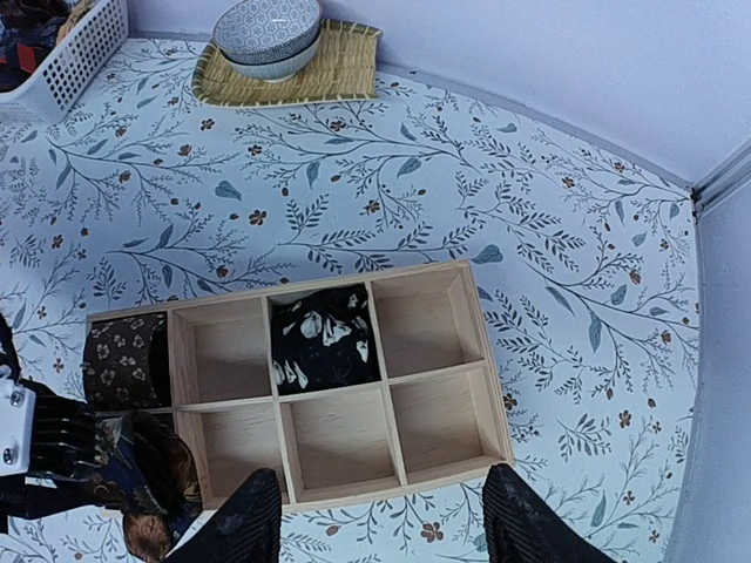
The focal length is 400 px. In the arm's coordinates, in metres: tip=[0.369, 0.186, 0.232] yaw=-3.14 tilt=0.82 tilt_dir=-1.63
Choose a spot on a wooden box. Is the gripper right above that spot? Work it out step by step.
Wooden box: pixel (420, 428)
Spot straight below the gripper: (364, 447)
Error right in the image ≈ 0.045 m
Error up in the image ≈ 0.014 m
Image right, in the arm's axes = (cos(yaw), sin(yaw)) = (cos(-3.14), sin(-3.14)) = (-1.000, -0.002)
Image up, in the arm's axes = (-sin(yaw), cos(yaw)) = (0.002, -1.000)
Move = error right × image right + error up × image up = 0.045 × (-1.000, -0.002) + 0.014 × (0.002, -1.000) = (-0.045, -0.014) m
New position = tip + move = (0.369, 0.186) + (-0.045, -0.014) = (0.324, 0.172) m
Distance to move = √((-0.045)² + (-0.014)²) = 0.047 m
Lined up (within 0.02 m)? 0.047 ≥ 0.02, so no
